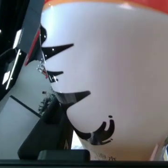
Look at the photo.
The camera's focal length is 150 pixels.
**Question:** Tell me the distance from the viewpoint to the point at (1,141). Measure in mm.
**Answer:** 808 millimetres

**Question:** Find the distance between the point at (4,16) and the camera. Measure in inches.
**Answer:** 144.1 inches

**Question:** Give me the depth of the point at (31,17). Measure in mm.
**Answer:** 2104 millimetres

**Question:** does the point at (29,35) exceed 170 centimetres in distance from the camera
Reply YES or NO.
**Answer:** YES

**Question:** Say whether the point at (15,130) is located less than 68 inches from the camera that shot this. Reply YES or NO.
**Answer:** YES

